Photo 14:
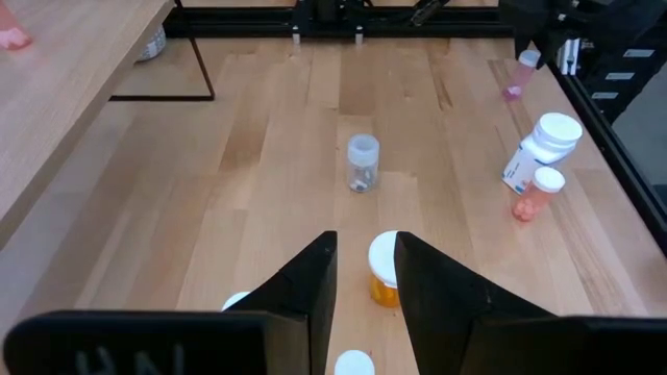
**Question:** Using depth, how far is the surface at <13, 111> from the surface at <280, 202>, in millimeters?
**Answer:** 232 mm

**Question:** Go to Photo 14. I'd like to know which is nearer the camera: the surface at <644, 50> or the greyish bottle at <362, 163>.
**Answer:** the greyish bottle at <362, 163>

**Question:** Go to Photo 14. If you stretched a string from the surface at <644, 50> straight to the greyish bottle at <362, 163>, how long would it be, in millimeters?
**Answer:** 586 mm

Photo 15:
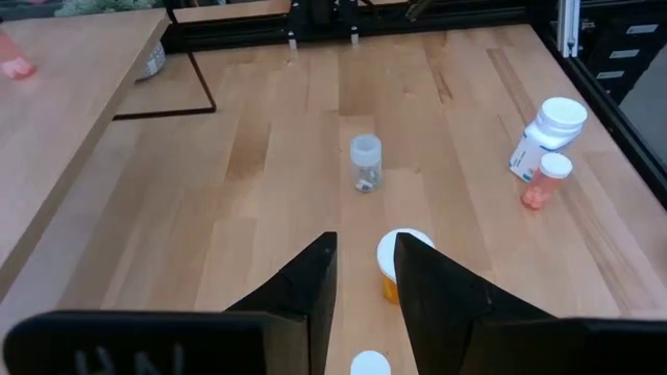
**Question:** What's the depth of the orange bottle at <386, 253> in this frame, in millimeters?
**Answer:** 265 mm

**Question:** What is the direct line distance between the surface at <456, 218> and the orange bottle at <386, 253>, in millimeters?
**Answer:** 125 mm

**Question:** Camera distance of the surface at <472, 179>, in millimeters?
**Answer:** 383 mm

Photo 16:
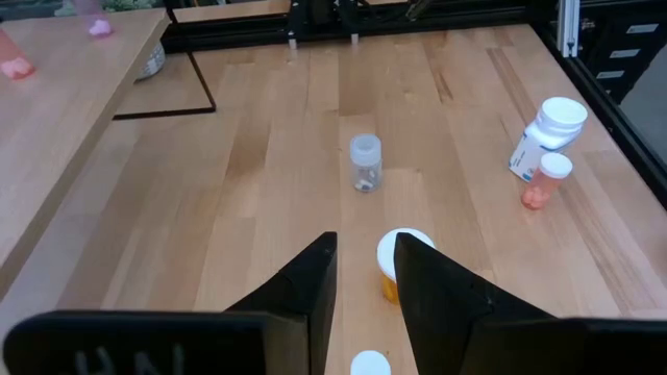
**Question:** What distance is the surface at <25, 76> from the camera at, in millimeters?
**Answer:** 310 mm

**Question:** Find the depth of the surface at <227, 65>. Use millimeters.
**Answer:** 574 mm

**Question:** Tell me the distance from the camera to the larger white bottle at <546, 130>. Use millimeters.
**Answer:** 323 mm

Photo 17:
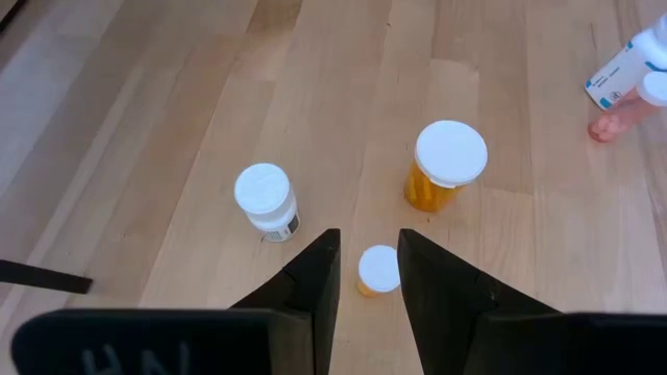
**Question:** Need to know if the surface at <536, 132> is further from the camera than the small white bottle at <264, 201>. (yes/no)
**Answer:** yes

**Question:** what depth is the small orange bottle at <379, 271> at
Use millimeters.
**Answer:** 196 mm

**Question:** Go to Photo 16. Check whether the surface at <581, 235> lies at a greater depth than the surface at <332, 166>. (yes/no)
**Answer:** no

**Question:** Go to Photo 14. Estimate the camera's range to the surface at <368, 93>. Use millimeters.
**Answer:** 500 mm

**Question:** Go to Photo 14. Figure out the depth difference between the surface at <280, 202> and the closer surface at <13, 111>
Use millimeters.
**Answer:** 132 mm

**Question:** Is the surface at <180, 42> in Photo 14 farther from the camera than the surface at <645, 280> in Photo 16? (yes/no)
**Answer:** yes

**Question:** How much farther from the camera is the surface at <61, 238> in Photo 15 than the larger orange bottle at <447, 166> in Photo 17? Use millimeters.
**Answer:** 168 mm

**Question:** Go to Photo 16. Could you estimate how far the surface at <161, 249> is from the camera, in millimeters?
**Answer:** 361 mm

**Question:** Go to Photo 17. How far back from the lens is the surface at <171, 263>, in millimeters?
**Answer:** 252 mm

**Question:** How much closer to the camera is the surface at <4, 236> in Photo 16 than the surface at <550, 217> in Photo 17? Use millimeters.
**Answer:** 70 mm

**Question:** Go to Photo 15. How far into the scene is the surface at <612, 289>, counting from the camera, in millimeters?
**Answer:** 296 mm

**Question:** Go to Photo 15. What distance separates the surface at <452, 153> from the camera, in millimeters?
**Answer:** 411 mm

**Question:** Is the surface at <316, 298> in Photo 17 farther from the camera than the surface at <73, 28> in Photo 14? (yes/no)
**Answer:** no

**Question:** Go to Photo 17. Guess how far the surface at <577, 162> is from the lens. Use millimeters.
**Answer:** 289 mm

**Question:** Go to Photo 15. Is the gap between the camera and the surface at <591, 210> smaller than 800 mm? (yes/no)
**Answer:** yes

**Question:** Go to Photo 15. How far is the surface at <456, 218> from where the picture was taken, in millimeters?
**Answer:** 353 mm

